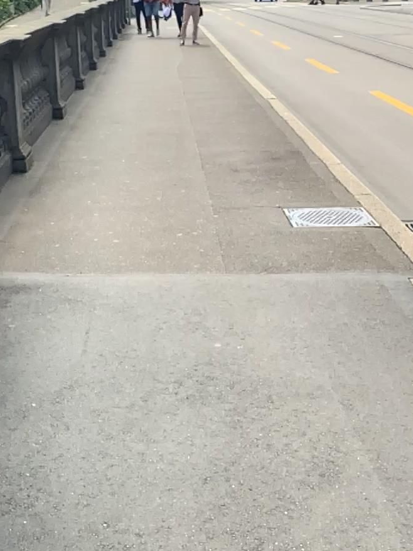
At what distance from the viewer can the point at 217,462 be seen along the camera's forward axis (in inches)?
126

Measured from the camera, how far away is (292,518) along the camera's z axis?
289cm

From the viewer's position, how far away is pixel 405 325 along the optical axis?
4.40 meters

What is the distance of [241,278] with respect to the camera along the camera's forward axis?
496 centimetres

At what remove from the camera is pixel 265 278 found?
16.3ft

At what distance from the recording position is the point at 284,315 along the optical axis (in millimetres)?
4489

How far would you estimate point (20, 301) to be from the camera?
15.0 ft

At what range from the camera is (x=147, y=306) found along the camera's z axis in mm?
4560
